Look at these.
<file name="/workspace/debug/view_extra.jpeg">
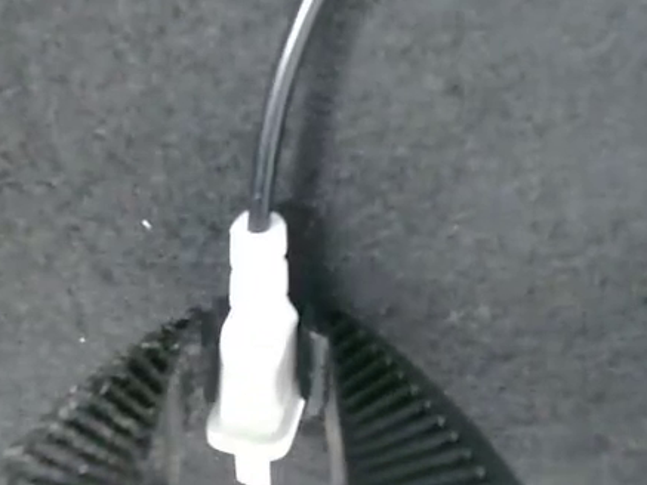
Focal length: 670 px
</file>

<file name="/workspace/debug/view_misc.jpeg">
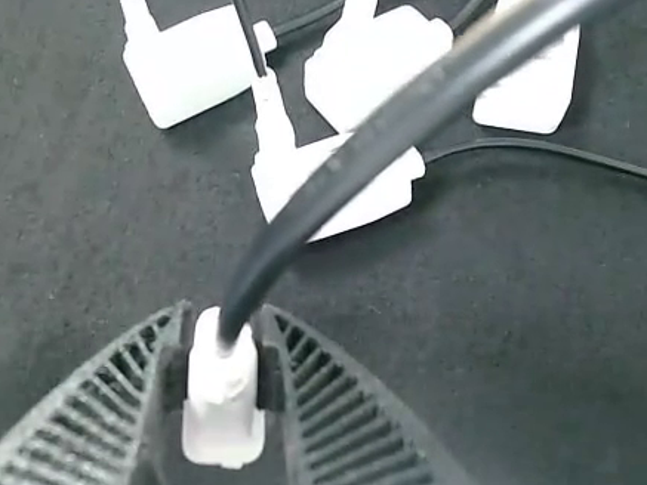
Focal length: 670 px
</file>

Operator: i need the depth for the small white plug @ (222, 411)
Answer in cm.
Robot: roughly 11.7 cm
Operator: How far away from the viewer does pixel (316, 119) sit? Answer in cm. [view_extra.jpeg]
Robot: roughly 9.9 cm
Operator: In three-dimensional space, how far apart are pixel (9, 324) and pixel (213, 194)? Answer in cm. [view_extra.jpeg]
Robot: roughly 5.1 cm
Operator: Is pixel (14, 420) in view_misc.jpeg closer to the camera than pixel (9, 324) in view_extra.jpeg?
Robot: no
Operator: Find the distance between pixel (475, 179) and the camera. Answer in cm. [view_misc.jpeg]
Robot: roughly 23.8 cm
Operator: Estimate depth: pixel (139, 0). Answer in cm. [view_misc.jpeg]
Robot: roughly 21.6 cm
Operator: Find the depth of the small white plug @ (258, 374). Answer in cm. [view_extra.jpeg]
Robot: roughly 11.1 cm
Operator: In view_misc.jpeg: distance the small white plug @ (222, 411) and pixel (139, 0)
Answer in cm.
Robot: roughly 15.3 cm
